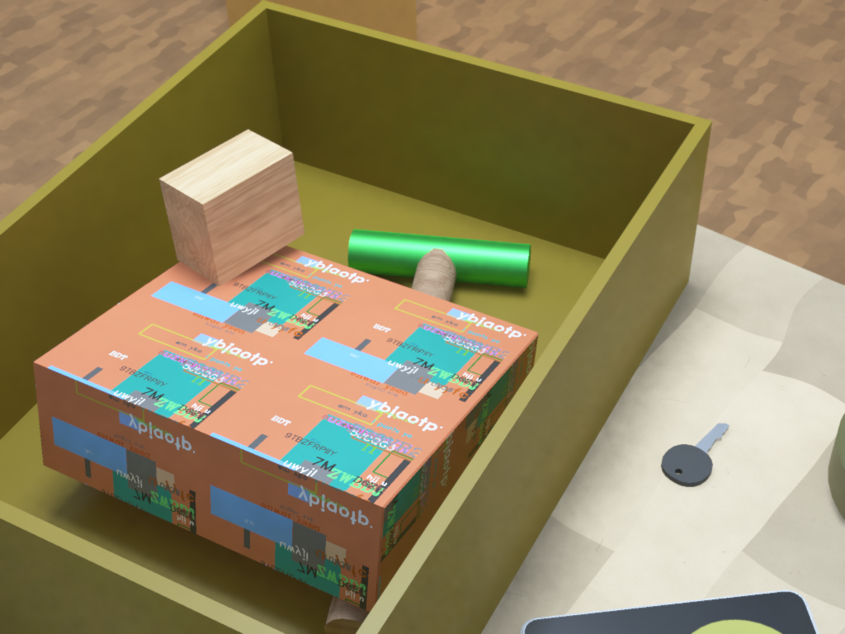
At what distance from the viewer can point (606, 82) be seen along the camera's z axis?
239.8cm

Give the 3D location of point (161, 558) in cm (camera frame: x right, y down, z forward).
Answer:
(-13.3, 12.3, 68.9)

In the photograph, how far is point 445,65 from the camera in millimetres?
813

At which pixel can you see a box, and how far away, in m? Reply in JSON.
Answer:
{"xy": [283, 411], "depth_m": 0.638}

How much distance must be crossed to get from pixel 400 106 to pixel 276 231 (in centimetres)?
15.5

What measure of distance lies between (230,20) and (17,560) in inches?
79.62

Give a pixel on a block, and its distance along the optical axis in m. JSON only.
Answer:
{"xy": [233, 206], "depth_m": 0.709}

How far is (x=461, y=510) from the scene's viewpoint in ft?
1.848

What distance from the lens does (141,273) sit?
0.824 m

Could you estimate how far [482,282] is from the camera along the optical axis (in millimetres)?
825

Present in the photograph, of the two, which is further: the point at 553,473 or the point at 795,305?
the point at 795,305

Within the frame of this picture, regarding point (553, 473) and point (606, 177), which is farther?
point (606, 177)

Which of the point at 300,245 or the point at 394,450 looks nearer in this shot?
the point at 394,450

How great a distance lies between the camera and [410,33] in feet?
7.472

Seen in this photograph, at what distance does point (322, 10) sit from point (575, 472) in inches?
67.73

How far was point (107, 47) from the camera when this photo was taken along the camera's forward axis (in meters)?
2.527

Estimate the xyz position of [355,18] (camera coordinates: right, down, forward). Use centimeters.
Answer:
(-11.3, -50.3, 227.5)

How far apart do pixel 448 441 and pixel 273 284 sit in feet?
0.509

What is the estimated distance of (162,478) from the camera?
649mm
